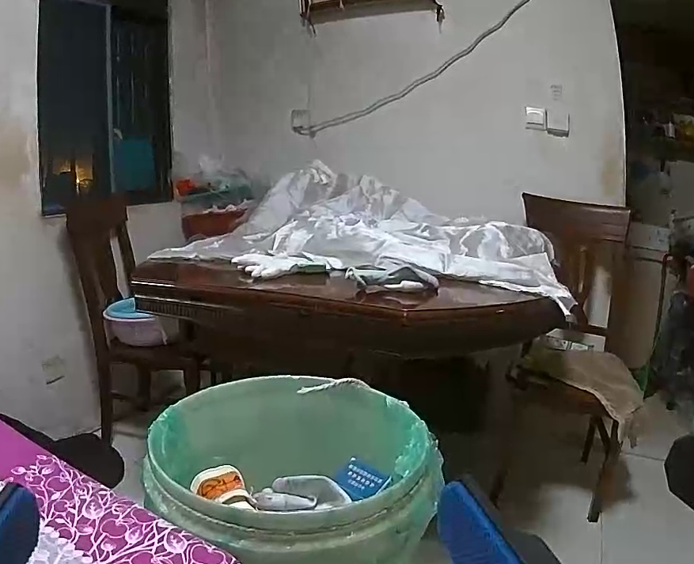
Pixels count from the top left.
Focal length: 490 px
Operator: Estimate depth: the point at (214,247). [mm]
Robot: 1376
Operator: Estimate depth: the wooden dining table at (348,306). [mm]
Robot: 790
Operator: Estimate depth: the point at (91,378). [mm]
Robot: 1701
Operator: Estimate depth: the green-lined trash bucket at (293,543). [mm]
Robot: 290
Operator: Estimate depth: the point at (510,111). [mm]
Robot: 1753
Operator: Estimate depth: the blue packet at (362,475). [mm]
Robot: 468
